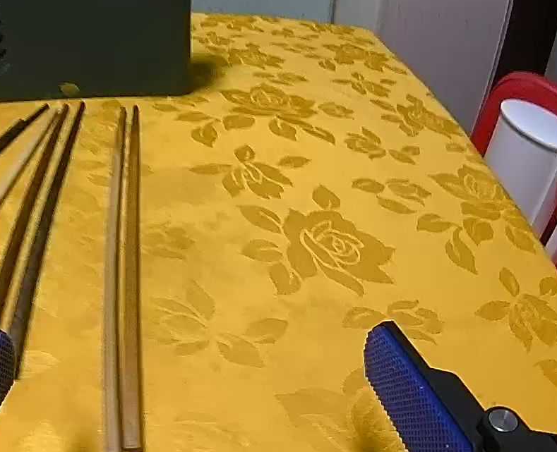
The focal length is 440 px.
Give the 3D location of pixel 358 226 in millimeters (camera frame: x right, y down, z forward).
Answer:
(47, 0, 253)

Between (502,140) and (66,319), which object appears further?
(502,140)

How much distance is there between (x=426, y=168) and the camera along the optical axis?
0.316m

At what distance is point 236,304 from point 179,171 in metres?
0.110

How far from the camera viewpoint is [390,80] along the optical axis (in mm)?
441

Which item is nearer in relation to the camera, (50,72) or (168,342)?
(168,342)

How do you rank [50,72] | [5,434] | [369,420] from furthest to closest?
[50,72]
[369,420]
[5,434]

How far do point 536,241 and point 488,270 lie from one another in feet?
0.213

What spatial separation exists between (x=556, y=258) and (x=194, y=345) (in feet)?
1.684

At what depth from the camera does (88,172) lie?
0.257 metres

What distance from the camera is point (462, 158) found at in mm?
336

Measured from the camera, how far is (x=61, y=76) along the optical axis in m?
0.316

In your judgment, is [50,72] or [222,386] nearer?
[222,386]

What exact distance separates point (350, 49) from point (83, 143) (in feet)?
1.197

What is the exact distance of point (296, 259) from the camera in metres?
0.226

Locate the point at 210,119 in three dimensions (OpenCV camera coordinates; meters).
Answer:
(-0.051, -0.082, 0.324)

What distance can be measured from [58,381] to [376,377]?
0.404 feet

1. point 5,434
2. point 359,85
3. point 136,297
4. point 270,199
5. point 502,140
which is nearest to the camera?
point 5,434

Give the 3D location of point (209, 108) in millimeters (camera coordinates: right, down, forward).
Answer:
(-54, -94, 337)

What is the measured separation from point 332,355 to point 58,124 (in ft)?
0.837

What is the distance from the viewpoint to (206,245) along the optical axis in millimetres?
224

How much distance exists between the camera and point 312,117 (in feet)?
1.144

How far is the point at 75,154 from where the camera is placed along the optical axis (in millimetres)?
269
